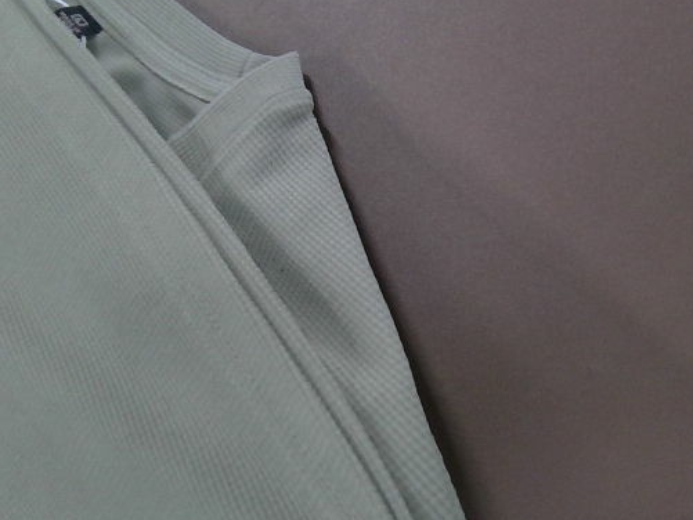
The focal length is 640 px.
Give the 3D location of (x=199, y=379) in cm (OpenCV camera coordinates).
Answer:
(-4.5, 3.7, 20.0)

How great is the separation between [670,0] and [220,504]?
0.22m

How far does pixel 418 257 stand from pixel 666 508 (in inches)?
4.31

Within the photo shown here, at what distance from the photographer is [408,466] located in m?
0.17

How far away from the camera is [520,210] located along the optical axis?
0.21m

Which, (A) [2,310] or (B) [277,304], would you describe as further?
(A) [2,310]

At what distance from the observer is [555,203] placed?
210mm

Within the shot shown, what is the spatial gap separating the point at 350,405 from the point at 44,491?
122mm

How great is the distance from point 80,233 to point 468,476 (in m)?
0.15

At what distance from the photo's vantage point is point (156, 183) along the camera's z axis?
21.1 centimetres

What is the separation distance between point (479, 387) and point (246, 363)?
7.6 cm

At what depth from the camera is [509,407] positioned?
0.20 meters

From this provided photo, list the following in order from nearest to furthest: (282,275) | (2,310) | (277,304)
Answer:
1. (277,304)
2. (282,275)
3. (2,310)

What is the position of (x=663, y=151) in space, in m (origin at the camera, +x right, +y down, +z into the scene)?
(0.103, -0.035, 0.204)

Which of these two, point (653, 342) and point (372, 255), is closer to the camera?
point (653, 342)

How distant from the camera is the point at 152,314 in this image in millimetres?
209

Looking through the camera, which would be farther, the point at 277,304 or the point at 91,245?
the point at 91,245

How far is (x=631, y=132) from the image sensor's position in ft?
0.68

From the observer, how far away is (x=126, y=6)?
0.26m

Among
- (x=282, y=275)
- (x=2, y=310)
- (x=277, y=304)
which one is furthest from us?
(x=2, y=310)

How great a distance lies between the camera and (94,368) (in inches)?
8.58

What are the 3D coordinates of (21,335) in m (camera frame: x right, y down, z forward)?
(-0.114, 0.027, 0.230)
